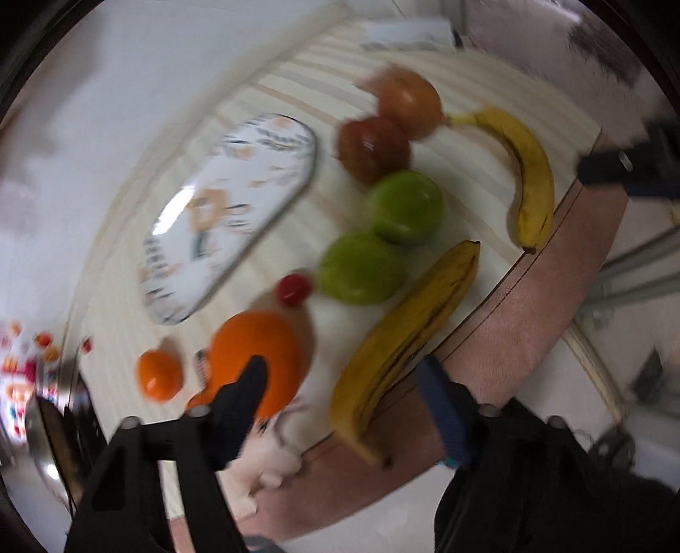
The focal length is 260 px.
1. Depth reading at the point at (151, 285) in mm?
295
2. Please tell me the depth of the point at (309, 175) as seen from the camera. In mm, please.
244
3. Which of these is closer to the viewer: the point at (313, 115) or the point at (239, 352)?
point at (239, 352)
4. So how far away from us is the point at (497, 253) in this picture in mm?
177
